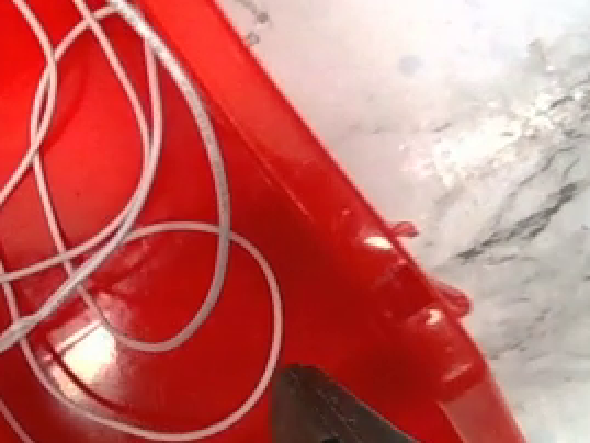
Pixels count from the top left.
[INFO] farther item, the point at x=354, y=266 vs the point at x=463, y=112: The point at x=463, y=112
[INFO] distance from camera to the point at x=55, y=430: 21 cm
[INFO] the point at x=237, y=66 depth (from camera): 14 cm
[INFO] the point at x=104, y=316 distance from lens: 21 cm
[INFO] point-to-point distance the point at x=237, y=66–the point at x=354, y=266: 4 cm
[INFO] est. distance the point at x=104, y=316 to the point at x=55, y=430: 3 cm
[INFO] lens-to-point at x=356, y=369 distance: 21 cm
